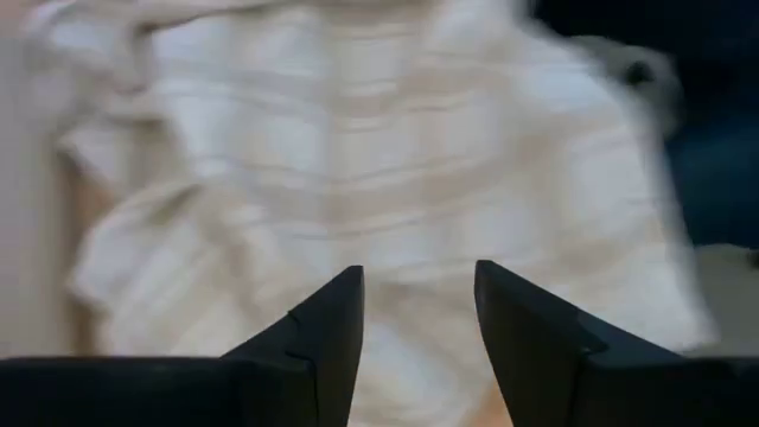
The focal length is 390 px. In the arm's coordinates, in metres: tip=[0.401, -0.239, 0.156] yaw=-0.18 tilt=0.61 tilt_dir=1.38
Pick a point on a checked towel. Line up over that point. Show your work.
Checked towel: pixel (391, 178)
Spot straight below the gripper: (396, 304)
Offset right in the image ≈ -0.003 m
Offset up in the image ≈ 0.089 m
Image right, in the arm's axes = (cos(yaw), sin(yaw)) = (cos(-0.18), sin(-0.18)) = (0.984, -0.179)
Image up, in the arm's axes = (-sin(yaw), cos(yaw)) = (0.179, 0.984)
Move = offset right · image right + offset up · image up = -0.003 · (0.984, -0.179) + 0.089 · (0.179, 0.984) = (0.013, 0.088) m
New position = tip + move = (0.401, -0.239) + (0.013, 0.088) = (0.414, -0.151) m
Distance to move = √(0.013² + 0.088²) = 0.089 m
Lined up to begin with (within 0.02 m)? 0.089 ≥ 0.02, so no
